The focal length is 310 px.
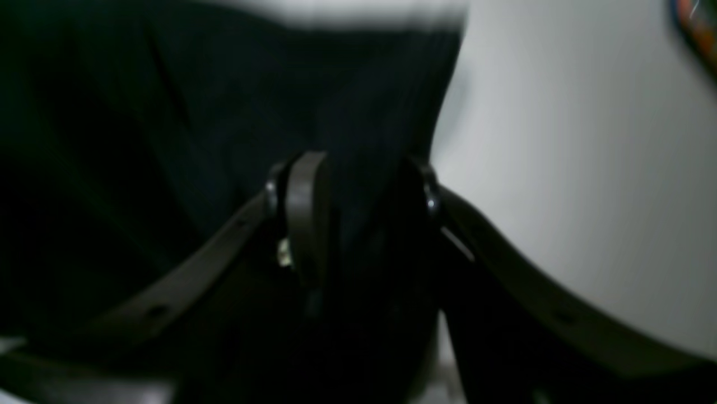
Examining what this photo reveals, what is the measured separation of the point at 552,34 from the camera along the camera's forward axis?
10.07 inches

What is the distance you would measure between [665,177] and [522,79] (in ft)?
0.55

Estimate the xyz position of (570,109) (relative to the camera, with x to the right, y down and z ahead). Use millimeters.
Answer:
(177, -78, 256)

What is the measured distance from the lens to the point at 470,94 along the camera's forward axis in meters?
0.23

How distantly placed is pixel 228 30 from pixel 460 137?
171 mm

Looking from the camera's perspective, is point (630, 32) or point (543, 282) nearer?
point (543, 282)

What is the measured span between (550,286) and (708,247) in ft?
1.19

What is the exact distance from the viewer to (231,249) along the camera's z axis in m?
0.07

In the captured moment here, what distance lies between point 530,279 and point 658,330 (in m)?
0.31

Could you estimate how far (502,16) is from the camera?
245 mm

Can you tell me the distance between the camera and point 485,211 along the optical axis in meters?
0.23

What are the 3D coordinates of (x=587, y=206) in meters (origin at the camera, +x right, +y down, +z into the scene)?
(0.189, 0.004, 0.252)

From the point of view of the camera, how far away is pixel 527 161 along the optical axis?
243 mm

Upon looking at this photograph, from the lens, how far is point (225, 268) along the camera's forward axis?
0.07 m

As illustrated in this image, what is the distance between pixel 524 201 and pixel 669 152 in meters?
0.17

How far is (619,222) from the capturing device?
0.849ft

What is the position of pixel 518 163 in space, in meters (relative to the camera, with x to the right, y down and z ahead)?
(0.126, -0.031, 0.241)

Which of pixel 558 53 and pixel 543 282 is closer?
pixel 543 282

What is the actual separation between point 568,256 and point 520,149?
94mm

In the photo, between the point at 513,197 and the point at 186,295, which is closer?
the point at 186,295

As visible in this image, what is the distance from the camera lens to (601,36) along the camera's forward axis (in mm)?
268
